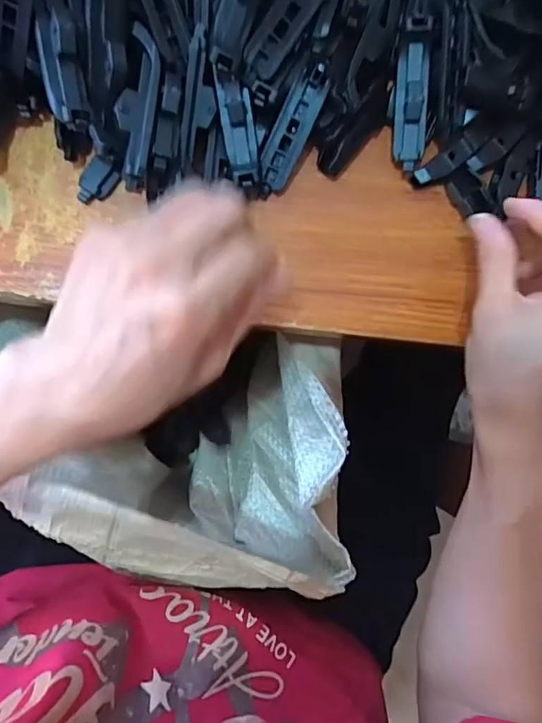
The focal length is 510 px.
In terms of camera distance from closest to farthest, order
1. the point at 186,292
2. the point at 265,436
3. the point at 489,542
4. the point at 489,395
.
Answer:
the point at 186,292, the point at 489,395, the point at 489,542, the point at 265,436

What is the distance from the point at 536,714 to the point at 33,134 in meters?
0.435

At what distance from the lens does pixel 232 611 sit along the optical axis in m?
0.318

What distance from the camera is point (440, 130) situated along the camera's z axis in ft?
0.955

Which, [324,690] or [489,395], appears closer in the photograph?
[489,395]

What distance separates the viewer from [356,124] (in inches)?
11.23

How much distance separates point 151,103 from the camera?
24.4 cm

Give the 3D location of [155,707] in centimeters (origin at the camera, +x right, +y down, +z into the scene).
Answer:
(-6.0, 17.8, 25.9)

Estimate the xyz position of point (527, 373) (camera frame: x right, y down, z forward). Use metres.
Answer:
(0.122, 0.006, 0.241)

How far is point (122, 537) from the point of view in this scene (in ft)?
0.977

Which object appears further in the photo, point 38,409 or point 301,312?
point 301,312

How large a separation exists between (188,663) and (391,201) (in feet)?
0.968

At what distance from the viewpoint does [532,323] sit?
0.238 m

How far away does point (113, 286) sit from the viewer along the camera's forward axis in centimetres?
18.6

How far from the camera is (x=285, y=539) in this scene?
380mm

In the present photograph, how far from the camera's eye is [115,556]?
11.99 inches

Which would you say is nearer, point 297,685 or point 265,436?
point 297,685

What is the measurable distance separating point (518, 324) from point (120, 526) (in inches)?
9.40

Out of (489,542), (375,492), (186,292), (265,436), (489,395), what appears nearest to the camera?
(186,292)

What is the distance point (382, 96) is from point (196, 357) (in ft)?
0.661

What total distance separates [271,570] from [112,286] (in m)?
0.198

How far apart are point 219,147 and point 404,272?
0.422 ft

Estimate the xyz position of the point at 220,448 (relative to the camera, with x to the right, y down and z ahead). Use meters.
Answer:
(-0.045, 0.078, 0.452)
